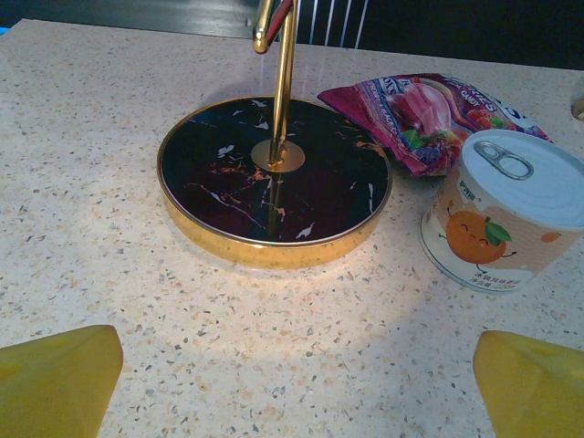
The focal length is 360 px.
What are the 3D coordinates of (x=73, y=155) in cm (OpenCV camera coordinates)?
(-15.4, -4.4, 24.8)

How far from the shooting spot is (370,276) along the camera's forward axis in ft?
0.676

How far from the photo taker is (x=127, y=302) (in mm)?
179

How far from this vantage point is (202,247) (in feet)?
0.675

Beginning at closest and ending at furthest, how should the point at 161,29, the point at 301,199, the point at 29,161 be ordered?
the point at 301,199 < the point at 29,161 < the point at 161,29

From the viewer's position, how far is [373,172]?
9.30 inches

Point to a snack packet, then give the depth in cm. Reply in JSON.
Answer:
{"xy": [428, 115], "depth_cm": 27.6}

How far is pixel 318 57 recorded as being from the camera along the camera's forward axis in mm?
396

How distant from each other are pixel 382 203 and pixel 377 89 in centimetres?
12.1

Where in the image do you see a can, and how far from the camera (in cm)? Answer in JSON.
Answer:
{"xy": [507, 224], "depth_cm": 17.0}

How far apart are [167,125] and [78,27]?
0.717 ft

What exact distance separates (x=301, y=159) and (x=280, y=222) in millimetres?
59

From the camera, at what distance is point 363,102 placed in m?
0.281

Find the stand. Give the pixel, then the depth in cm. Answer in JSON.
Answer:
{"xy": [274, 173], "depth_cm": 22.6}

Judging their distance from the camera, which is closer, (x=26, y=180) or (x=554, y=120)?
(x=26, y=180)

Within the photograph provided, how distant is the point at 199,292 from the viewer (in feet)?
0.616

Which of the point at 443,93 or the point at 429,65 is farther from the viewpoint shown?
the point at 429,65

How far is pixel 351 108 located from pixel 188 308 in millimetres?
193

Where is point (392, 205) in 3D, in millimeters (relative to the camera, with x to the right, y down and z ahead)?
(70, -9, 248)

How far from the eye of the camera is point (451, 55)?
1.422 ft
